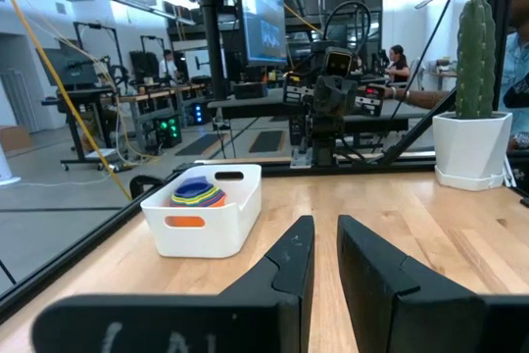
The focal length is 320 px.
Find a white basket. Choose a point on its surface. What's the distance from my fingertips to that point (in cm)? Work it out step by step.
Where the fingertips would meet: pixel (326, 235), depth ≈ 11.0 cm
White basket: pixel (213, 240), depth ≈ 42.8 cm
Forward = object depth − fingertip depth = 42.8 − 11.0 = 31.8 cm
Right of the fingertips ≈ -12.4 cm
Down from the fingertips ≈ 6.3 cm
Distance = √(forward² + right² + down²) = √(31.8² + (-12.4)² + 6.3²) = 34.7 cm
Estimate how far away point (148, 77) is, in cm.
484.4
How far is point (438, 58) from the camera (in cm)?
484.2
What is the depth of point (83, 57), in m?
4.02
